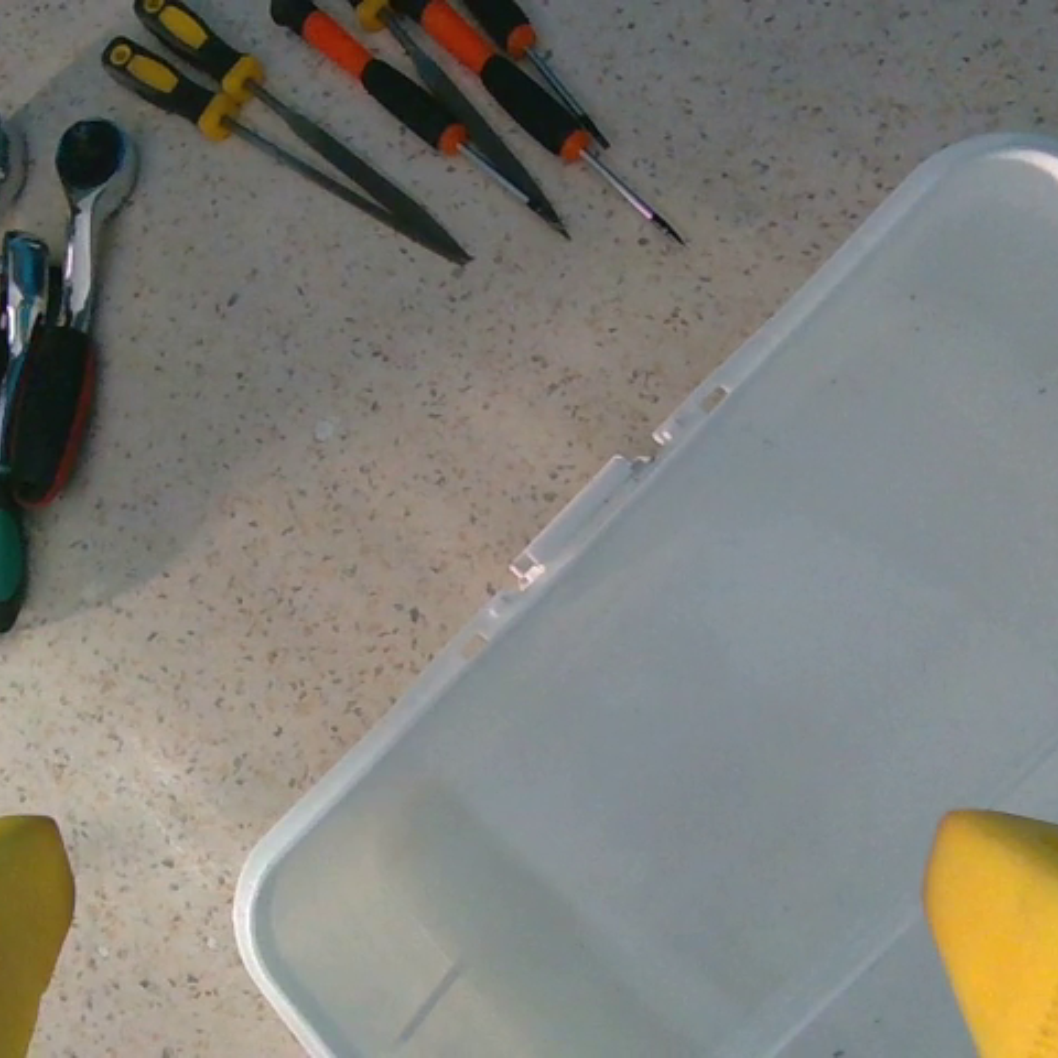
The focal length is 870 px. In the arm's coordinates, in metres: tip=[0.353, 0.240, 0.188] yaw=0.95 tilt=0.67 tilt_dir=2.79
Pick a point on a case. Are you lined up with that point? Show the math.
Case: pixel (810, 662)
Spot straight below the gripper: (610, 756)
Offset right in the image: about 0.058 m
Offset up in the image: about 0.027 m
Image right, in the arm's axes = (cos(yaw), sin(yaw)) = (cos(0.95), sin(0.95)) = (0.582, 0.813)
Image up, in the arm's axes = (-sin(yaw), cos(yaw)) = (-0.813, 0.582)
Move = offset right * image right + offset up * image up = 0.058 * (0.582, 0.813) + 0.027 * (-0.813, 0.582) = (0.012, 0.063) m
Target = tip + move = (0.353, 0.240) + (0.012, 0.063) = (0.365, 0.303) m
Distance to move = sqrt(0.012^2 + 0.063^2) = 0.064 m
Lined up (within 0.02 m)? 0.064 >= 0.02, so no
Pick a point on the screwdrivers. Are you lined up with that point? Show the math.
Screwdrivers: pixel (400, 95)
Spot straight below the gripper: (610, 756)
Offset right in the image: about -0.064 m
Offset up in the image: about 0.226 m
Image right, in the arm's axes = (cos(yaw), sin(yaw)) = (cos(0.95), sin(0.95)) = (0.582, 0.813)
Image up, in the arm's axes = (-sin(yaw), cos(yaw)) = (-0.813, 0.582)
Move = offset right * image right + offset up * image up = -0.064 * (0.582, 0.813) + 0.226 * (-0.813, 0.582) = (-0.221, 0.079) m
Target = tip + move = (0.353, 0.240) + (-0.221, 0.079) = (0.132, 0.319) m
Distance to move = sqrt((-0.221)^2 + 0.079^2) = 0.235 m
Lined up (within 0.02 m)? 0.235 >= 0.02, so no
